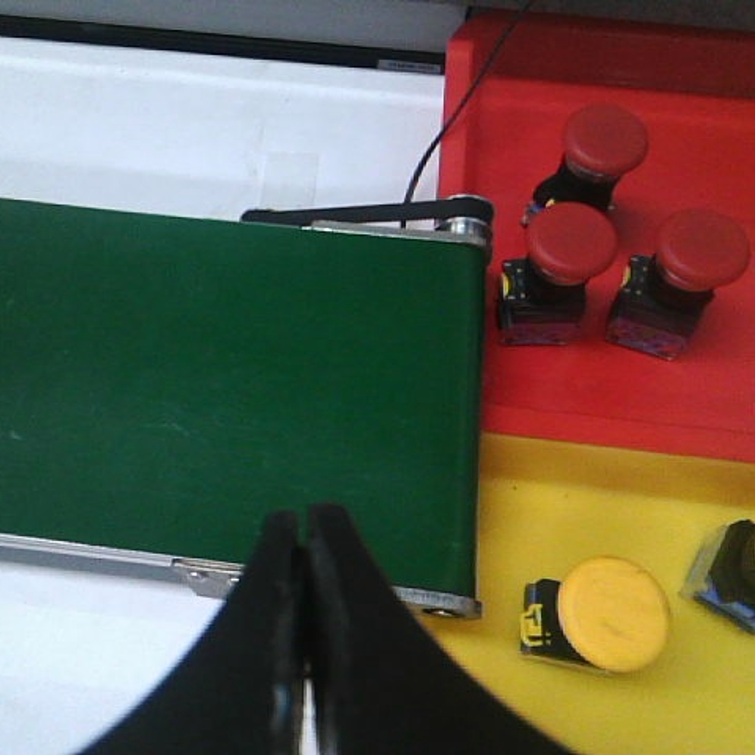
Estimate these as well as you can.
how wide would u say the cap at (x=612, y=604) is about 0.037 meters
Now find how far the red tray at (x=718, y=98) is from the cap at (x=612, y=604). about 0.331 meters
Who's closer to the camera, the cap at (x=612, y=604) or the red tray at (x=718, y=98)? the cap
